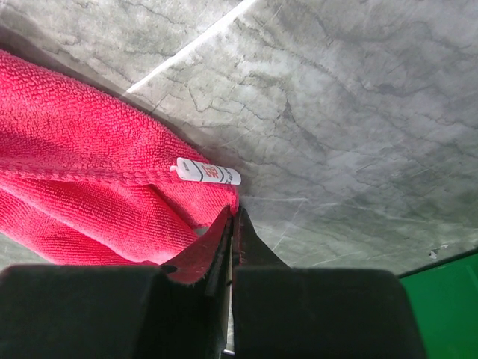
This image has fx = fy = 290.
Before I go further, how long is the white label? No need to be exact.

3 cm.

If you stretched a string from the white label at (208, 173) straight to the towel at (82, 171), how long would it be? No need to be exact.

5 cm.

